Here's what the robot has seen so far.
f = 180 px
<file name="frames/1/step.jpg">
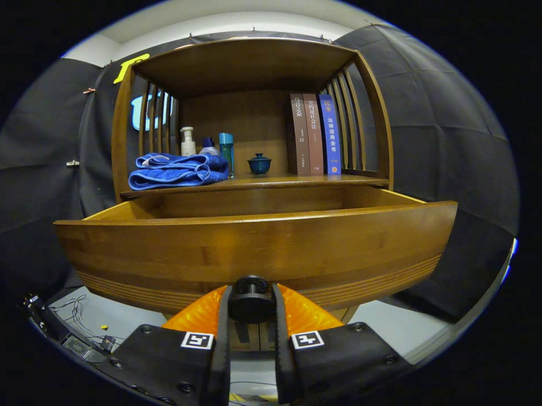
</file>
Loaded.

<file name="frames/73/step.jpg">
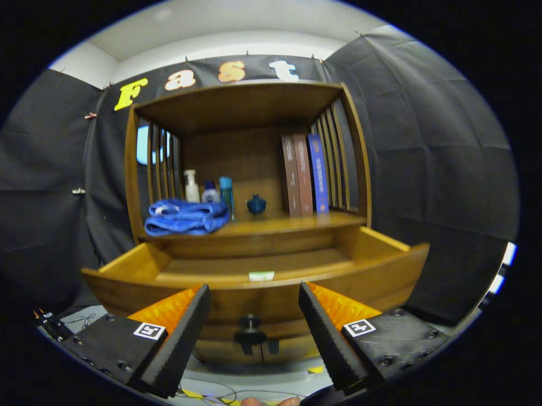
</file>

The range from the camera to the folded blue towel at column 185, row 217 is 37.1 cm.
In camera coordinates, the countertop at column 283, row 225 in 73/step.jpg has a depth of 40.8 cm.
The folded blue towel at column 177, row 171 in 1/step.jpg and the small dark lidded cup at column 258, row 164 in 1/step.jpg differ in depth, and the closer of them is the folded blue towel.
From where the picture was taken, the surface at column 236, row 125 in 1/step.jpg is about 58.9 cm away.
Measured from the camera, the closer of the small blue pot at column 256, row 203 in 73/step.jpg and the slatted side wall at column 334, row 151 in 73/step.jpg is the slatted side wall.
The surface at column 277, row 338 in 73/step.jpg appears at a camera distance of 17.4 cm.
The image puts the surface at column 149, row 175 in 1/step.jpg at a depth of 28.6 cm.
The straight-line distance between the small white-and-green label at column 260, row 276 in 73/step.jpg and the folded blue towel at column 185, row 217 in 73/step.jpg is 22.4 cm.
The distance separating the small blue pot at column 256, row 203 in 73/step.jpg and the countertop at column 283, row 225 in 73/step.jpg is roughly 20.9 cm.
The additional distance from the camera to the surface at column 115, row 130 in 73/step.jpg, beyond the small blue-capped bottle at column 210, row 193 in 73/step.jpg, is 27.3 cm.
